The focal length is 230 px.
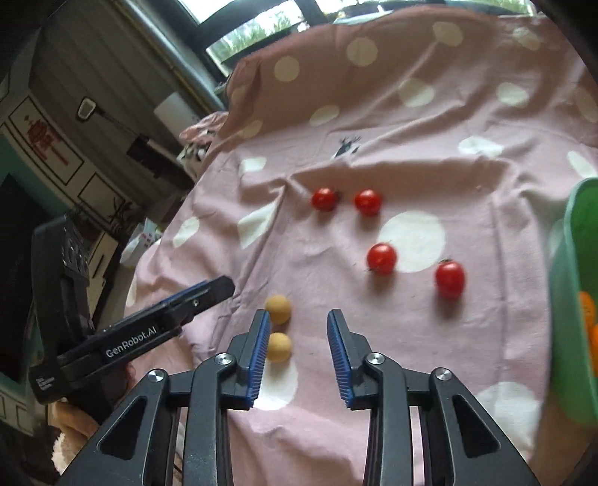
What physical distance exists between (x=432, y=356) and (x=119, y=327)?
0.20m

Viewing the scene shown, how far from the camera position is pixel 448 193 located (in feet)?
0.63

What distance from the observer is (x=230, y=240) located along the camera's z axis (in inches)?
12.06

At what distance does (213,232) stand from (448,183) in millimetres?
326

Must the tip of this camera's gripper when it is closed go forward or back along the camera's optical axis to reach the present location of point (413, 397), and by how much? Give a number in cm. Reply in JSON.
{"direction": "back", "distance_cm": 6.6}

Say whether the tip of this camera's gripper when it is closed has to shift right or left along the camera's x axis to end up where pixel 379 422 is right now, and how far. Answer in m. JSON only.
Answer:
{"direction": "right", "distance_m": 0.021}

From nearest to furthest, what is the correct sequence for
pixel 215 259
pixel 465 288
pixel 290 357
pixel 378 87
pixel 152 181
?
1. pixel 465 288
2. pixel 290 357
3. pixel 215 259
4. pixel 378 87
5. pixel 152 181

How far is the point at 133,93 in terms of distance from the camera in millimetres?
838

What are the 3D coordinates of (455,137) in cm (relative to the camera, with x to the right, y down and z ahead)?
(21.6, -16.5, 23.2)

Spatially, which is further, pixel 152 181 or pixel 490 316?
pixel 152 181

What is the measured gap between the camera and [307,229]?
267 mm

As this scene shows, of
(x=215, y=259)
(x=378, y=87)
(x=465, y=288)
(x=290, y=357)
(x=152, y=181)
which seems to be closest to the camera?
(x=465, y=288)

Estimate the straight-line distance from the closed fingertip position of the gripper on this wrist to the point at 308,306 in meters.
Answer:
0.09

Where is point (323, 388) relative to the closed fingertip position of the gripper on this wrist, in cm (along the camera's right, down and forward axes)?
(1.9, 6.9, 3.4)

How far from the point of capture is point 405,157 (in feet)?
0.71

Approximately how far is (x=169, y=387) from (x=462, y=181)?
273 mm

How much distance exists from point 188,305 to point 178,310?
0.046ft

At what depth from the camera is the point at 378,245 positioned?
0.19 m

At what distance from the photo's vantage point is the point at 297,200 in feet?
0.91

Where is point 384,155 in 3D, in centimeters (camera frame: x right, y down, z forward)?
(10.0, -11.8, 23.8)

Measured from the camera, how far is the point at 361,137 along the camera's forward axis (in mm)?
318

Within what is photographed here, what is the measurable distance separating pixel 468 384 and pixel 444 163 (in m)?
0.20

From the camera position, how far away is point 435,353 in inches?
5.44

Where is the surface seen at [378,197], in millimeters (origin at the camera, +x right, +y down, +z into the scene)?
(82, -61, 223)

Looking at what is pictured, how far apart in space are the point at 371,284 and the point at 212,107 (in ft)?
3.83

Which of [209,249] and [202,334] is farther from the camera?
[209,249]

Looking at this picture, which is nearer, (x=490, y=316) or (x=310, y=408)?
(x=490, y=316)
